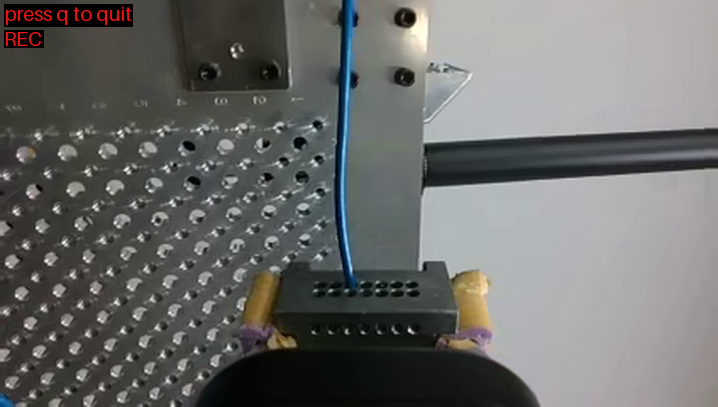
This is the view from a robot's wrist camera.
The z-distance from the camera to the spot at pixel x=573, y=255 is 0.377 metres.
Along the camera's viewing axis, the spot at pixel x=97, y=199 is 0.278 metres out.
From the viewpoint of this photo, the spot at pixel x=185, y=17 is 0.250 metres away.
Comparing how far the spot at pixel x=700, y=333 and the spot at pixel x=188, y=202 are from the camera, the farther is the spot at pixel x=700, y=333.
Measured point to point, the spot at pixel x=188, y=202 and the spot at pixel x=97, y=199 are 0.047 metres apart.
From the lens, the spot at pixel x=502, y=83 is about 0.330 metres away.
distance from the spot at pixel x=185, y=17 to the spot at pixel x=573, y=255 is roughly 0.301 metres
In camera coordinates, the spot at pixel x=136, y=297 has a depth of 0.302 metres.
